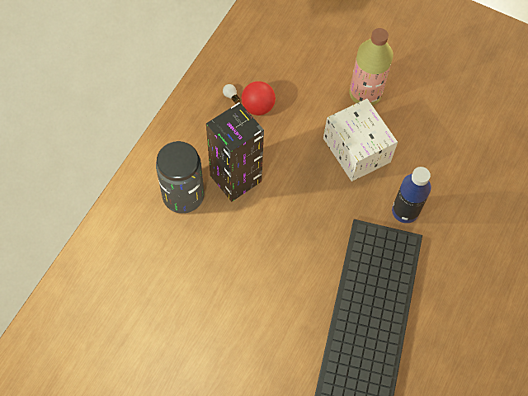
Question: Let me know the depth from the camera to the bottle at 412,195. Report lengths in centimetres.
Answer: about 141 centimetres

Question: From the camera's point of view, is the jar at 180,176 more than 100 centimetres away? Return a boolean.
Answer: true

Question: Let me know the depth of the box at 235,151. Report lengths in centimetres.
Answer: about 135 centimetres

